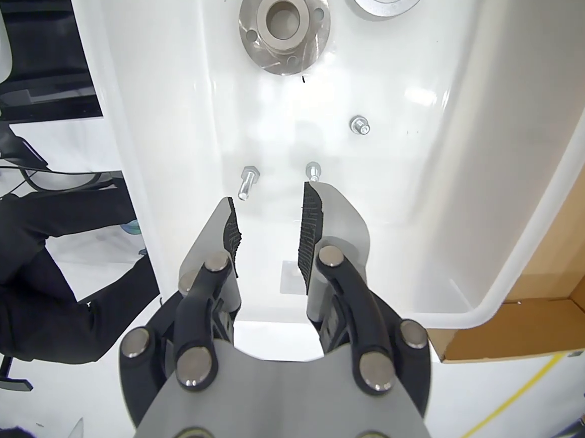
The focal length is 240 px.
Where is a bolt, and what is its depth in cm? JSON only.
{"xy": [245, 181], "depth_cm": 20.4}
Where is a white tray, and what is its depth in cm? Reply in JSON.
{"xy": [506, 274], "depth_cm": 12.3}
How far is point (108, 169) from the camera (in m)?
0.594
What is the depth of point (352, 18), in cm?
14.7
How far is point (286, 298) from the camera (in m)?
0.157
